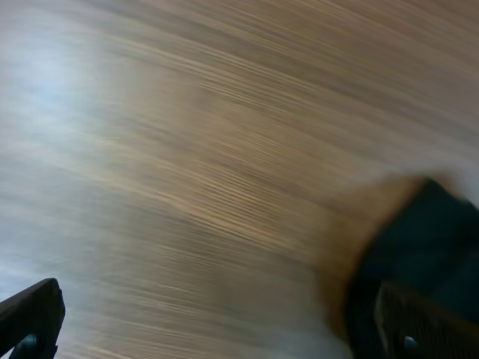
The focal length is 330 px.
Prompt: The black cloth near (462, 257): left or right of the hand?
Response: right

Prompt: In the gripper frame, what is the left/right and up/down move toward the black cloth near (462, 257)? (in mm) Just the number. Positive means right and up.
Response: [213, -114]

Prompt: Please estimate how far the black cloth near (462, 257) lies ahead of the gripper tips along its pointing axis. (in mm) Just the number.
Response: 155

